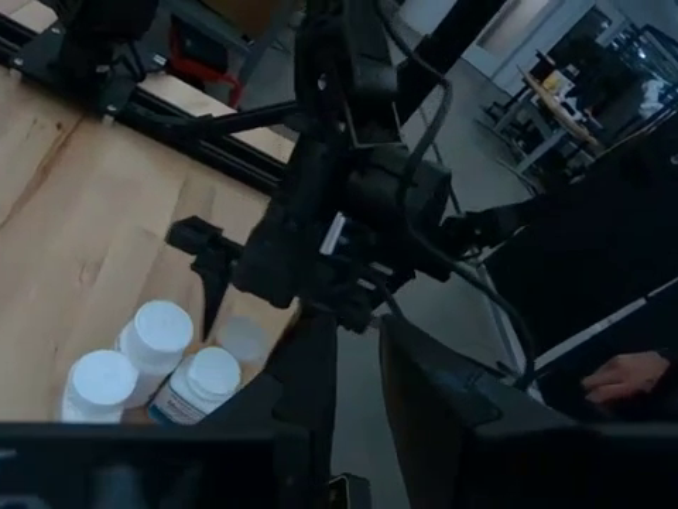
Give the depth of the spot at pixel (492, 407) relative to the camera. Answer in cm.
6.4 cm.
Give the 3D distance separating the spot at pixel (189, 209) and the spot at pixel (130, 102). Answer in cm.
Close to 17.8 cm.
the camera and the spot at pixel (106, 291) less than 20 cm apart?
Nope
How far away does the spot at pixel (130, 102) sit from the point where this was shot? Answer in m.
About 0.601 m.
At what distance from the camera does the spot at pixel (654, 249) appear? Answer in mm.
Depth: 2465 mm.
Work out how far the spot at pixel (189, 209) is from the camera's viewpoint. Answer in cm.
56.6 cm or so.
